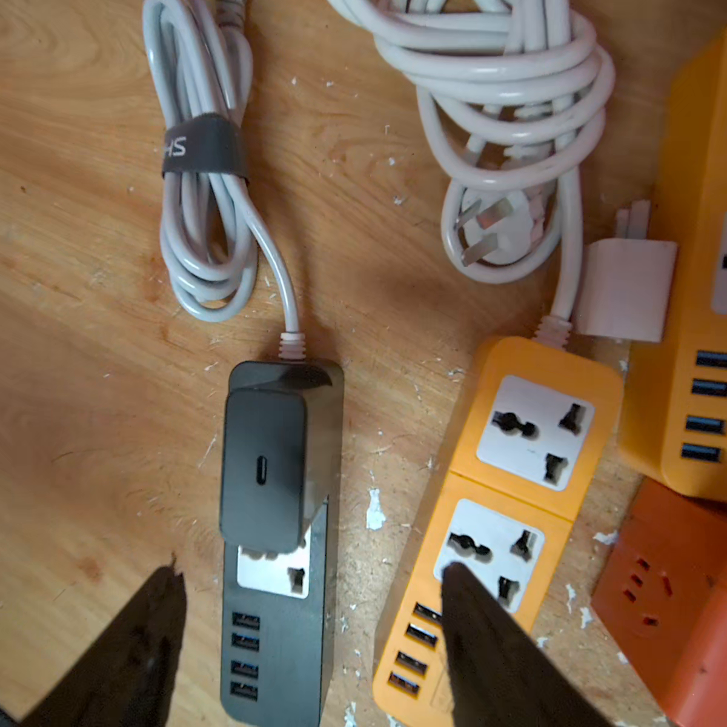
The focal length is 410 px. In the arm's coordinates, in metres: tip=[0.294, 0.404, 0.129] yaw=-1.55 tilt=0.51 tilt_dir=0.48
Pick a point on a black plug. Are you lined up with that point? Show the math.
Black plug: at (262, 472)
Where the gripper would land: (367, 463)
Offset right in the image ≈ -0.025 m
Offset up in the image ≈ 0.016 m, ignoring height (the point only appears below the landing spot because of the viewpoint)
Image right, in the arm's axes = (cos(yaw), sin(yaw)) = (cos(-1.55), sin(-1.55)) = (0.021, -1.000)
Image up, in the arm's axes = (-sin(yaw), cos(yaw)) = (1.000, 0.021)
Move = offset right × image right + offset up × image up = -0.025 × (0.021, -1.000) + 0.016 × (1.000, 0.021) = (0.015, 0.025) m
Goal = tip + move = (0.294, 0.404) + (0.015, 0.025) = (0.309, 0.429) m
Length of the move = √(0.015² + 0.025²) = 0.029 m
Lined up (within 0.02 m)? 0.029 ≥ 0.02, so no
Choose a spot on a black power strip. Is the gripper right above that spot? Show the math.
Black power strip: at (276, 654)
Where the gripper would land: (367, 463)
Offset right in the image ≈ -0.038 m
Offset up in the image ≈ -0.076 m
Image right, in the arm's axes = (cos(yaw), sin(yaw)) = (cos(-1.55), sin(-1.55)) = (0.021, -1.000)
Image up, in the arm's axes = (-sin(yaw), cos(yaw)) = (1.000, 0.021)
Move = offset right × image right + offset up × image up = -0.038 × (0.021, -1.000) + (-0.076) × (1.000, 0.021) = (-0.077, 0.036) m
Goal = tip + move = (0.294, 0.404) + (-0.077, 0.036) = (0.217, 0.440) m
Length of the move = √((-0.077)² + 0.036²) = 0.085 m
Lined up (within 0.02 m)? 0.085 ≥ 0.02, so no
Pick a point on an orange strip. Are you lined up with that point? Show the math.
Orange strip: at (546, 358)
Where the gripper would land: (367, 463)
Offset right in the image ≈ 0.071 m
Offset up in the image ≈ 0.050 m
Image right, in the arm's axes = (cos(yaw), sin(yaw)) = (cos(-1.55), sin(-1.55)) = (0.021, -1.000)
Image up, in the arm's axes = (-sin(yaw), cos(yaw)) = (1.000, 0.021)
Move = offset right × image right + offset up × image up = 0.071 × (0.021, -1.000) + 0.050 × (1.000, 0.021) = (0.051, -0.070) m
Goal = tip + move = (0.294, 0.404) + (0.051, -0.070) = (0.345, 0.334) m
Length of the move = √(0.051² + (-0.070)²) = 0.087 m
Lined up (within 0.02 m)? 0.087 ≥ 0.02, so no
